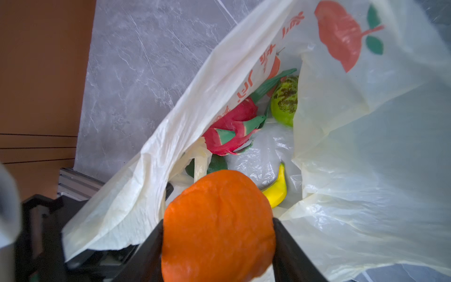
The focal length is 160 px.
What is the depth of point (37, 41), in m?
0.436
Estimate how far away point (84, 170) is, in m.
0.487
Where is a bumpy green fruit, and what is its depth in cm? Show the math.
Position in the image: (284, 102)
Opposite edges: (282, 123), (286, 77)
Apparent size = sqrt((286 - 282)**2 + (123 - 77)**2) = 46 px
Physical size ~ 6.5 cm
Distance from the camera = focal length * physical size / apparent size = 160 * 6.5 / 46 = 22.6 cm
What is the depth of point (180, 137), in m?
0.096
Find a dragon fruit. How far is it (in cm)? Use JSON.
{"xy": [232, 129], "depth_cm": 23.5}
